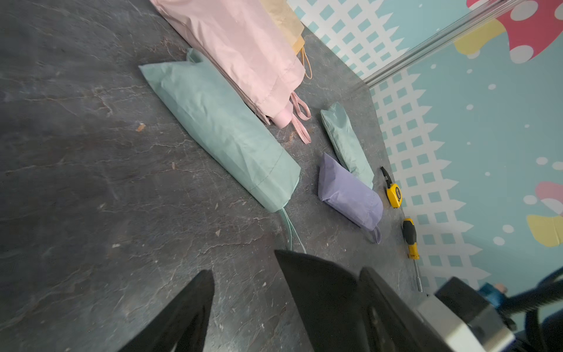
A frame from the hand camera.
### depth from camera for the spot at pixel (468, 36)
Roughly 601 millimeters from the viewpoint.

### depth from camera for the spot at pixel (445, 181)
Roughly 615 millimeters from the viewpoint.

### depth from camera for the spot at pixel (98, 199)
Roughly 139 millimeters from the viewpoint.

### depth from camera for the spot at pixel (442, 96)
Roughly 636 millimeters from the viewpoint.

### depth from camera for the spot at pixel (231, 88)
Roughly 197 millimeters from the viewpoint.

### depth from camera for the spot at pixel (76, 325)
Roughly 118 millimeters from the viewpoint.

